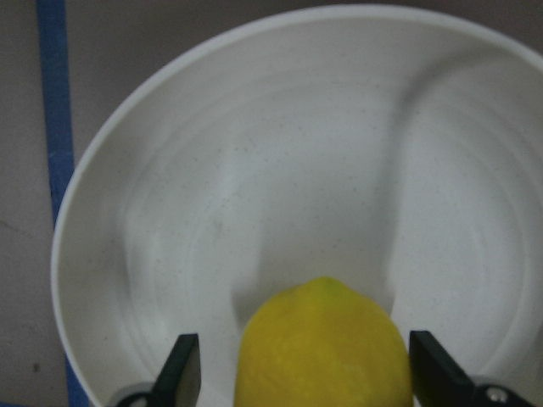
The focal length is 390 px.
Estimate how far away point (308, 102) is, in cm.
13.0
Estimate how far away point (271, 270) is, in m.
0.153
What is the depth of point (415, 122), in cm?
13.0
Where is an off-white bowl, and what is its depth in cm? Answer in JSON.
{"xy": [357, 144], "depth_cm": 13.5}
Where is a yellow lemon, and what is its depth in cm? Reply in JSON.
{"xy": [321, 345], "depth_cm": 10.8}
